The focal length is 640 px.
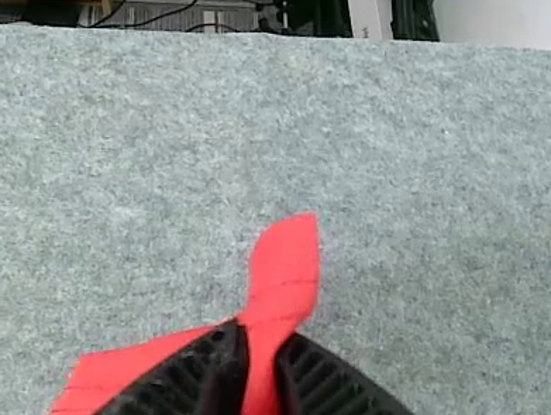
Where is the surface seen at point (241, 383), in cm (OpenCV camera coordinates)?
(-0.7, 3.6, 13.1)

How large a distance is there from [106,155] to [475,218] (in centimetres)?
18.7

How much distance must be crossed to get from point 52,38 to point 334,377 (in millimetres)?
285

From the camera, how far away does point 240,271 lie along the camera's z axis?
301 millimetres

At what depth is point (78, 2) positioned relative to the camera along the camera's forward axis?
110.9 cm

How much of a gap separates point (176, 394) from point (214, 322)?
0.180 meters

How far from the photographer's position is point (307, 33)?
109.8 cm

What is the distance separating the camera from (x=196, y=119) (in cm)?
33.1

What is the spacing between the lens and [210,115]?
1.091 feet

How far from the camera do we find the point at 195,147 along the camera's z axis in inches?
12.78

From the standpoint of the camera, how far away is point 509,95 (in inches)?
13.88

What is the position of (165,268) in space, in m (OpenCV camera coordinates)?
(-0.051, 0.029, 0.299)

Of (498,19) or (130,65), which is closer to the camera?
(130,65)

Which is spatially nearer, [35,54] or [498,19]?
[35,54]

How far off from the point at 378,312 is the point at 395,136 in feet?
0.314

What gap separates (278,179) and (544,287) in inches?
5.56

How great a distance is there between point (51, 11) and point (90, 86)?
2.845 ft

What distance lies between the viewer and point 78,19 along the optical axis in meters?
1.109

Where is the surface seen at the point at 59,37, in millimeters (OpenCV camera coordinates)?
(-113, -89, 343)

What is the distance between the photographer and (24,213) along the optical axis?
304 millimetres
